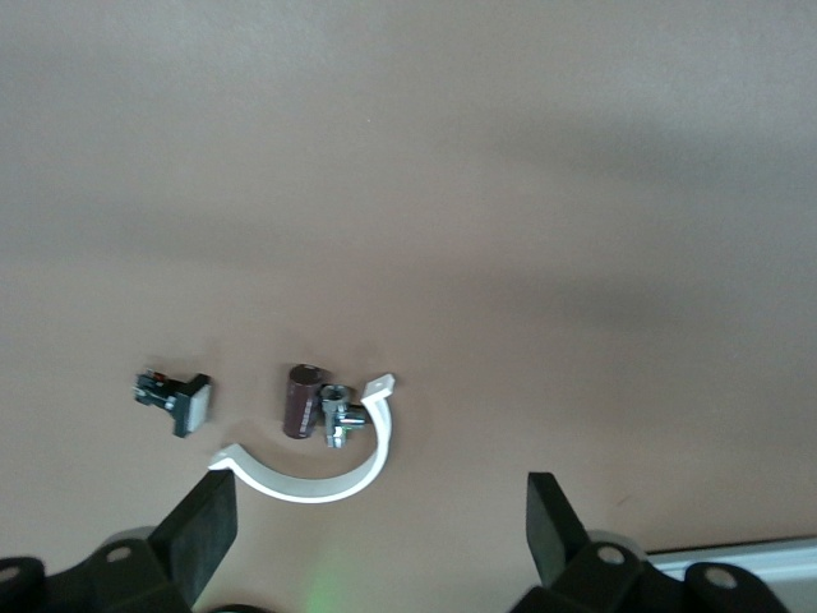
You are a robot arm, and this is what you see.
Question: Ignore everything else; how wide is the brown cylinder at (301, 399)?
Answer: 0.028 m

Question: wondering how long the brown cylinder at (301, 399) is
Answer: 0.067 m

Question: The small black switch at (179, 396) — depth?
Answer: 0.422 m

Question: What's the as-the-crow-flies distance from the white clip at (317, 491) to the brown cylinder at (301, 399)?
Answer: 0.121 m

